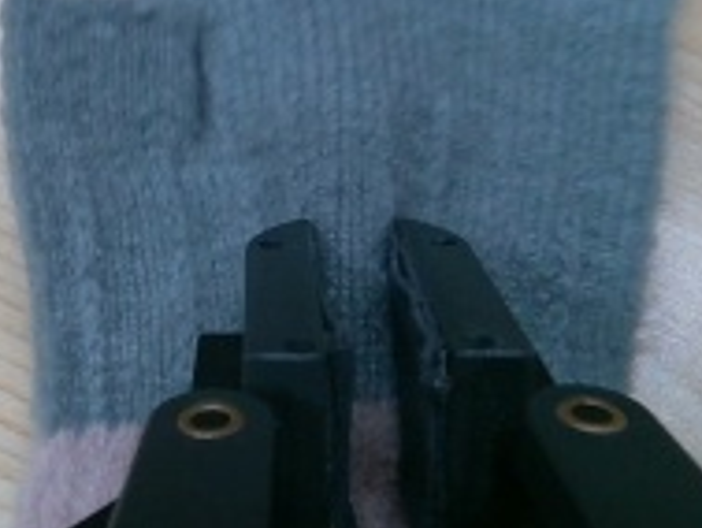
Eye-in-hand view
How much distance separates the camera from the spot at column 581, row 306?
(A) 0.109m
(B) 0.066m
(A)
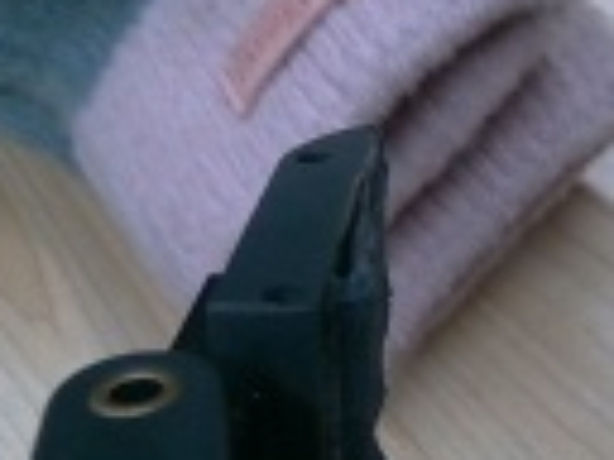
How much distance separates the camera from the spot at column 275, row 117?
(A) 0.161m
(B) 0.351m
(A)
